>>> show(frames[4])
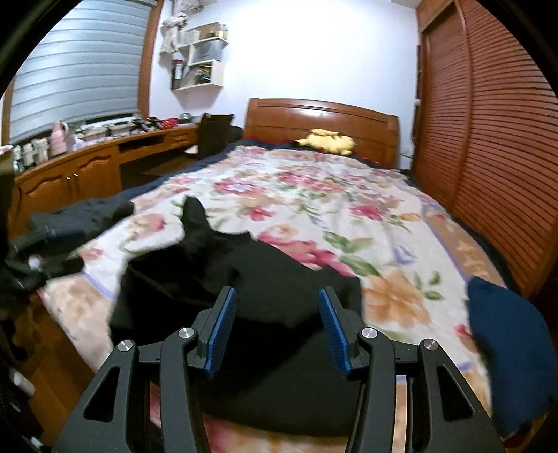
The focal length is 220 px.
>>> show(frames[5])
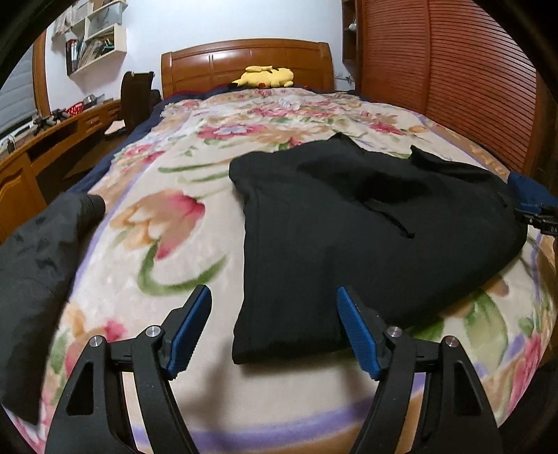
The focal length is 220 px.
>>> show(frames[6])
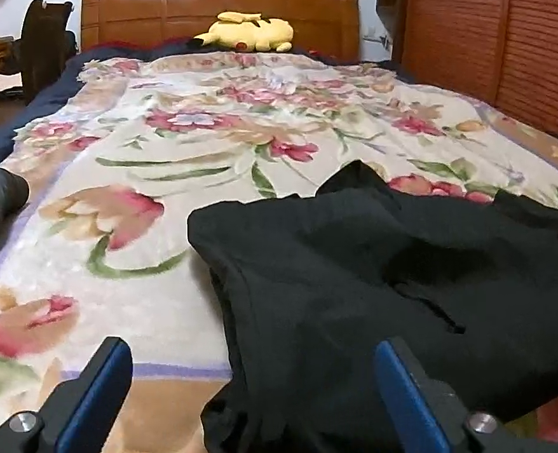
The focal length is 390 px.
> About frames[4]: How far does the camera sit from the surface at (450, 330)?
Somewhere near 0.26 metres.
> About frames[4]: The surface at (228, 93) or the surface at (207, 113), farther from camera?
The surface at (228, 93), by depth.
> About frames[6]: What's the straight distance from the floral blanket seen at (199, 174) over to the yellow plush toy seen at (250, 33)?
~1.36 metres
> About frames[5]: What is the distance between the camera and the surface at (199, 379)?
The depth is 0.11 metres.
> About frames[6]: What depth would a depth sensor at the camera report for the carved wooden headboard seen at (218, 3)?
It's 1.69 metres away.
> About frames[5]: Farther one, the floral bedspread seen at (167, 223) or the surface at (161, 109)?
Looks like the surface at (161, 109).
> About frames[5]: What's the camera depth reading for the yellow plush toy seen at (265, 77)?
I'd say 1.24 metres.
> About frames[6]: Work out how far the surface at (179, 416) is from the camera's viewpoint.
Maybe 0.19 metres.
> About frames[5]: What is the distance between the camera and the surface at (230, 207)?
I'd say 0.27 metres.
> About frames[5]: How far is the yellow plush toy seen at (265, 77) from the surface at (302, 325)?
1.63 metres or so.
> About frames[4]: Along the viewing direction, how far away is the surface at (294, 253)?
Its depth is about 0.47 metres.
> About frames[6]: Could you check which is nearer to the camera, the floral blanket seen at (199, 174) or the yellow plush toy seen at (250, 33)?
The floral blanket, by the look of it.
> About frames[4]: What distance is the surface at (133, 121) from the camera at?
Around 1.32 metres.
